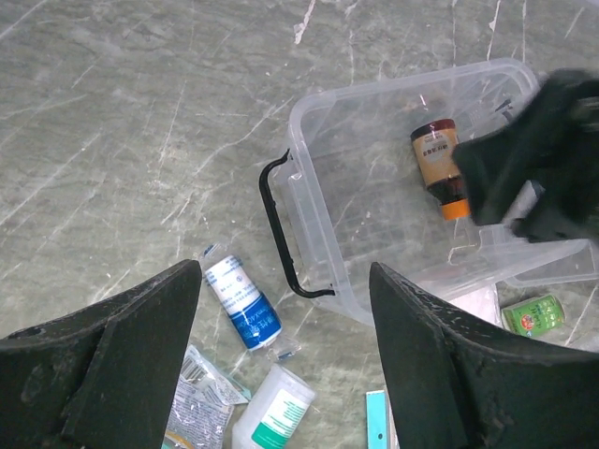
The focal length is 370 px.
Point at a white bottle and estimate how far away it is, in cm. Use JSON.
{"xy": [277, 407], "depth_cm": 29.0}
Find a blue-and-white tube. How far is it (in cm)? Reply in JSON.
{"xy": [255, 318], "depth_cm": 31.0}
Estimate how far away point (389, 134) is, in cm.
39.4
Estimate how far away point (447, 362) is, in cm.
7.4
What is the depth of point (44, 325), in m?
0.082
